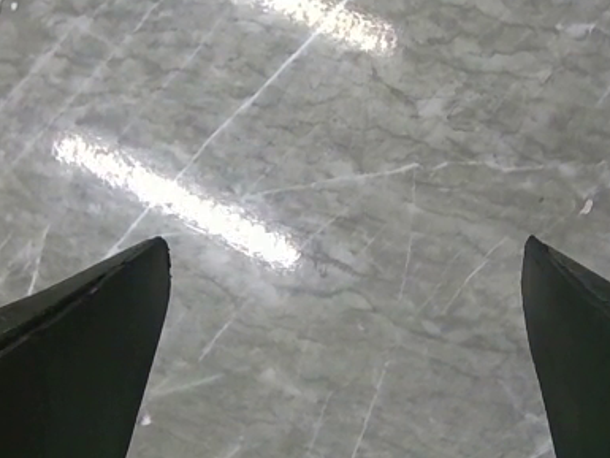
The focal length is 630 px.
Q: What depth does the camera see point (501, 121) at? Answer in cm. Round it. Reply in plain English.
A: Point (501, 121) lies at roughly 29 cm from the camera.
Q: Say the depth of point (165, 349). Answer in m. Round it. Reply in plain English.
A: The distance between the lens and point (165, 349) is 0.36 m.
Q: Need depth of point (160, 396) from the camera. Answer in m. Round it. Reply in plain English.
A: In this image, the depth of point (160, 396) is roughly 0.36 m.
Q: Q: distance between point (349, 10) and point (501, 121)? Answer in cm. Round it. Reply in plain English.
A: The distance from point (349, 10) to point (501, 121) is 9 cm.
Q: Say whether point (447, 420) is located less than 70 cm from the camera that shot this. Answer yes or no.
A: Yes.
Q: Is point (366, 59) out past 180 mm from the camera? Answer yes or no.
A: Yes.
